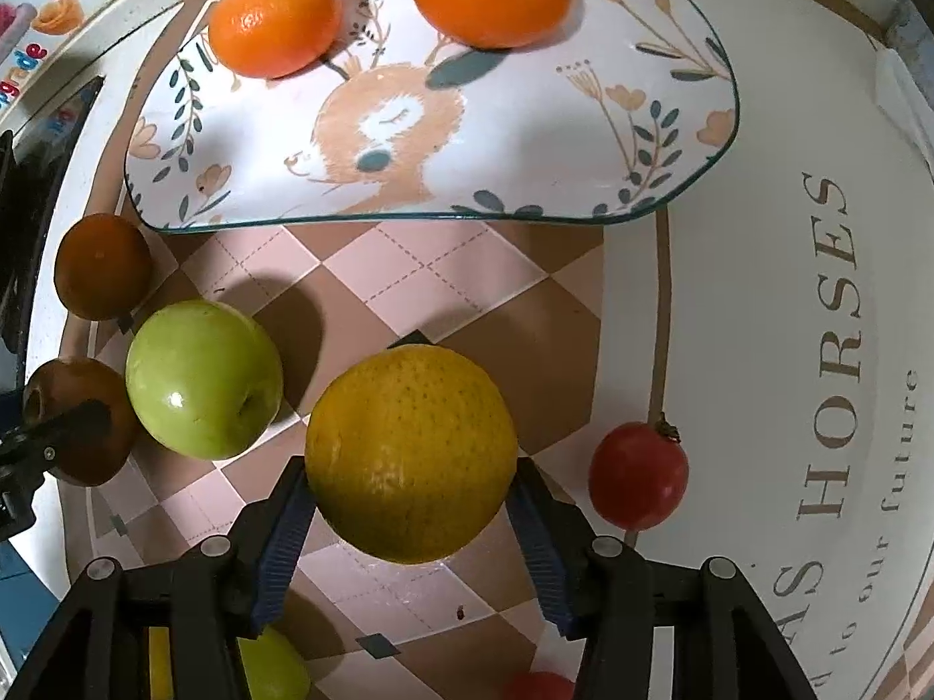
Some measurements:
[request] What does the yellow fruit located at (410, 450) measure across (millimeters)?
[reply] Just about 51 mm.
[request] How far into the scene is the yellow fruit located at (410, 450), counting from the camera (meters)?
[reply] Approximately 0.088 m.
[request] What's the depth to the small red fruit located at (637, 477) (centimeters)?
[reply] Depth: 9.7 cm.
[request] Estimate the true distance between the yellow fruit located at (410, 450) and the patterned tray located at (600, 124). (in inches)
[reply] 5.0 in or so.
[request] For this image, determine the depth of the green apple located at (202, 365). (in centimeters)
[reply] Roughly 11.3 cm.
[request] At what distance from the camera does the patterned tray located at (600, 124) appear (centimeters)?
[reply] Roughly 11.8 cm.
